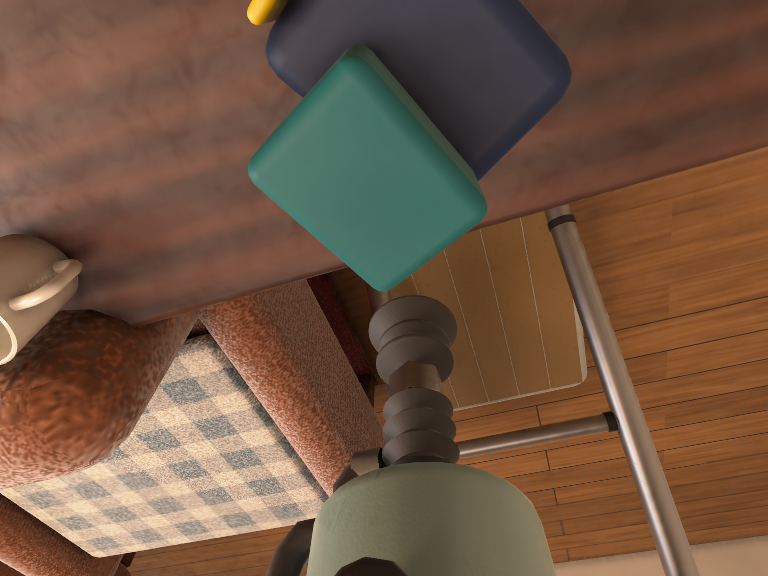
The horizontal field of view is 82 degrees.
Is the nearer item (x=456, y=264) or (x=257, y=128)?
(x=257, y=128)

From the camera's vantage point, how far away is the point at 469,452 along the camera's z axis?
866 mm

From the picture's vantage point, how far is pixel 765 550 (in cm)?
205.5

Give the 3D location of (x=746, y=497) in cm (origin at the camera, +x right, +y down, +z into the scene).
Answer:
(158.7, 91.7, 192.1)

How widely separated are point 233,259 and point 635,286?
4.103ft

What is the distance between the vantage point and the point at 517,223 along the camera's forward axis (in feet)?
3.40

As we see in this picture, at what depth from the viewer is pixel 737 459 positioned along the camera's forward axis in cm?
176.9

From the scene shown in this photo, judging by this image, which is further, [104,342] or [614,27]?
[104,342]

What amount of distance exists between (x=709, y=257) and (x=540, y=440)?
0.83 meters

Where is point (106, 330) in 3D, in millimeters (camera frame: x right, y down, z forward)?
(-288, 44, 455)

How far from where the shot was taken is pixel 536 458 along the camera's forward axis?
5.849ft

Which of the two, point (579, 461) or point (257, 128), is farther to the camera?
point (579, 461)

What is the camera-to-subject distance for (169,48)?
326 millimetres

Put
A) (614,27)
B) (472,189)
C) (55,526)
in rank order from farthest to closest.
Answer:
(55,526)
(614,27)
(472,189)

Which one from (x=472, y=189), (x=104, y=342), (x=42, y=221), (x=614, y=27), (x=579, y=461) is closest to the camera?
(x=472, y=189)

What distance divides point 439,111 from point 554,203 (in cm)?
21.7

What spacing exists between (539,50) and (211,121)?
0.861ft

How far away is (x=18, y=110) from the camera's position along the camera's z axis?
35.2 centimetres

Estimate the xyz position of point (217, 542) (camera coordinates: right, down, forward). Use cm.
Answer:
(-83.9, 128.2, 221.0)

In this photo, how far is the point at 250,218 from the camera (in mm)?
403

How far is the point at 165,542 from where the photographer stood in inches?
44.74

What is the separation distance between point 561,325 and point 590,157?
924 mm

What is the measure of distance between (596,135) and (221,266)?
1.172ft
